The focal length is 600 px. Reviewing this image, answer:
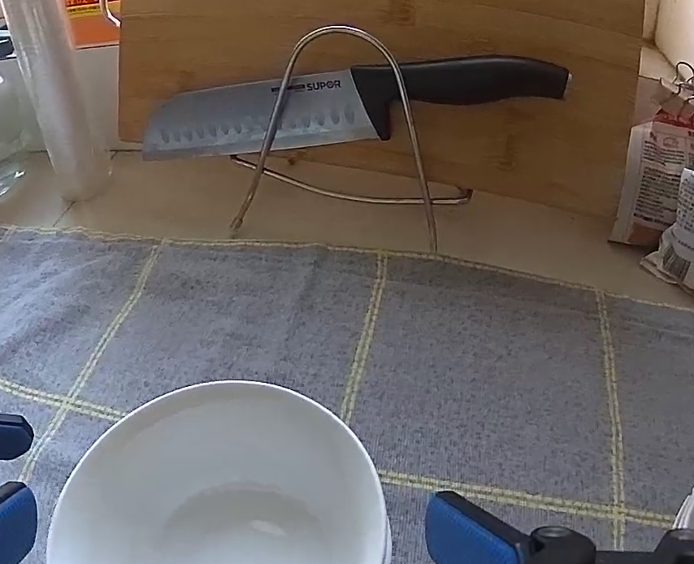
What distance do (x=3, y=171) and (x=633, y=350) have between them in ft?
1.700

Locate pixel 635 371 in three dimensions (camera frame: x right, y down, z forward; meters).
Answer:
(0.174, 0.047, 0.329)

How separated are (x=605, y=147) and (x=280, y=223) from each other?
8.98 inches

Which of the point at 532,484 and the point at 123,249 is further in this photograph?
the point at 123,249

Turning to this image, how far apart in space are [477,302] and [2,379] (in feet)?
0.965

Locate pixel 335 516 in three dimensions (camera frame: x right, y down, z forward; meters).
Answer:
(-0.002, 0.078, 0.193)

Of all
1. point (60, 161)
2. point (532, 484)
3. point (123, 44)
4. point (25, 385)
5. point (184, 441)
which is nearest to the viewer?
point (184, 441)

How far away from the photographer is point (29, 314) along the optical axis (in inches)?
13.77

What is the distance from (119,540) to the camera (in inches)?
7.34

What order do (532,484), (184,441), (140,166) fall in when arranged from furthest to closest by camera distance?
(140,166)
(532,484)
(184,441)

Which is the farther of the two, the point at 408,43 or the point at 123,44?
the point at 123,44

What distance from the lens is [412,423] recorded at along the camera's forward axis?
0.304 m

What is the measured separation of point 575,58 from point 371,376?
22.5cm

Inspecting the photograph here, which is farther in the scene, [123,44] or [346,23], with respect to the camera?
[123,44]

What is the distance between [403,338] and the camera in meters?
0.349

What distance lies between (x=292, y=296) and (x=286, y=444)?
0.176 m

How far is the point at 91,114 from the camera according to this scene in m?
0.491

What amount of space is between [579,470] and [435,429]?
0.079 m

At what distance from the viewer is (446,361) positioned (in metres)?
0.335

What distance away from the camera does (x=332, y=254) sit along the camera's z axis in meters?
0.402

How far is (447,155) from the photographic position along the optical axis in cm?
36.9

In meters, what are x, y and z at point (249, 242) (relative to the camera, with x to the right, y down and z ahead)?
(-0.066, -0.027, 0.412)

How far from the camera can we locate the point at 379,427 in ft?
0.989
